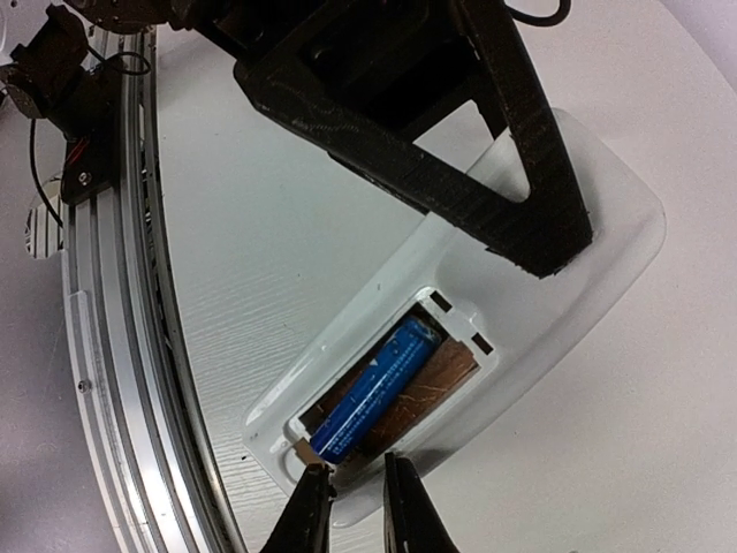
Before approaching the blue battery at (412, 342), the arm must first move 1.3 cm to the right and 3.4 cm up.
Ignoring sideways offset, the blue battery at (412, 342) is ahead of the fingertips along the gripper's axis by 1.4 cm.
